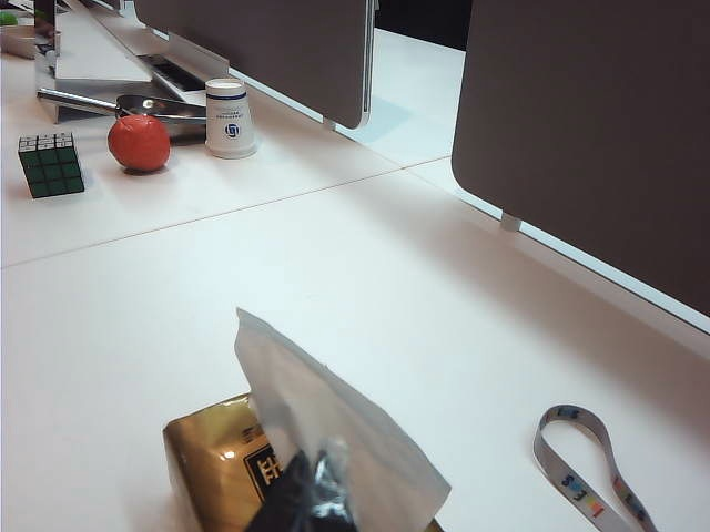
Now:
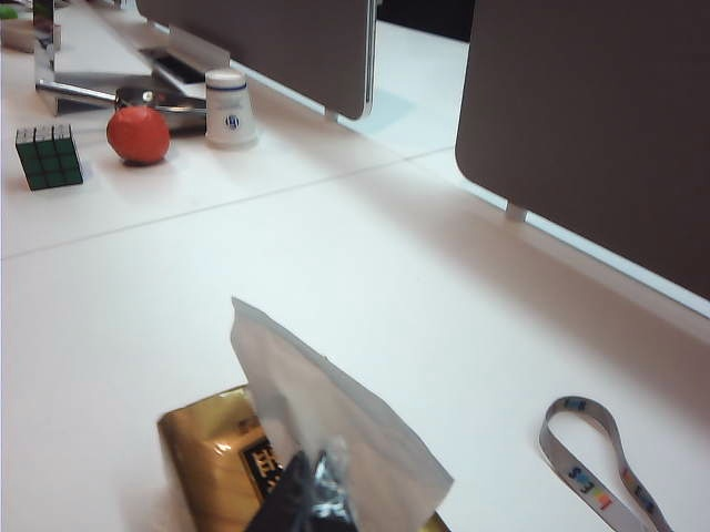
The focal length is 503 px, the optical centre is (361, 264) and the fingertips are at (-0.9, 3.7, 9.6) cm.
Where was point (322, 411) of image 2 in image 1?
[323, 419]
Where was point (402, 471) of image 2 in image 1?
[402, 480]
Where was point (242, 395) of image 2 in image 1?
[245, 403]
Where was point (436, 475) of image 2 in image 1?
[435, 484]
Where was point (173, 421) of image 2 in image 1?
[179, 429]
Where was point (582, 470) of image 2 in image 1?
[575, 478]
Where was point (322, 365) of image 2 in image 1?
[322, 374]
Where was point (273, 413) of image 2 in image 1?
[276, 422]
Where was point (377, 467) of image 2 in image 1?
[378, 474]
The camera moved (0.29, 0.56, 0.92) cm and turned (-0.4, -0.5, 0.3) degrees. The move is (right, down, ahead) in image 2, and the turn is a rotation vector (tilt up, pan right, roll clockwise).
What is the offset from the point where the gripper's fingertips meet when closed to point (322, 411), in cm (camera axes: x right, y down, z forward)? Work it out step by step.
Same point in image 1: (323, 419)
Lens distortion: small
Corrected for the turn = (323, 419) rotated by (0.4, 0.5, -0.3) degrees = (328, 415)
Disparity in x = 328 - 322 = 6 px, too small to triangulate
Depth by eye ≈ 22.6 cm
Right of the camera = (x - centre x) × depth / focal length = (322 - 361) × 22.6 / 503 = -1.8 cm
Down from the camera = (y - centre y) × depth / focal length = (411 - 264) × 22.6 / 503 = 6.6 cm
Offset = (right, down, depth) - fingertips = (-1.8, 6.6, 22.6) - (-0.9, 3.7, 9.6) = (-0.9, 2.9, 13.0) cm
Would the fingertips close on that exact spot? no
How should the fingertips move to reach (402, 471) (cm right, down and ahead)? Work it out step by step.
Same point in image 1: (402, 480)
Lens distortion: small
Corrected for the turn = (402, 480) rotated by (0.4, 0.5, -0.3) degrees = (407, 476)
Disparity in x = 407 - 402 = 5 px, too small to triangulate
Depth by eye ≈ 21.0 cm
Right of the camera = (x - centre x) × depth / focal length = (402 - 361) × 21.0 / 503 = 1.7 cm
Down from the camera = (y - centre y) × depth / focal length = (471 - 264) × 21.0 / 503 = 8.6 cm
Offset = (right, down, depth) - fingertips = (1.7, 8.6, 21.0) - (-0.9, 3.7, 9.6) = (2.6, 4.9, 11.4) cm
Would the fingertips close on that exact spot? no
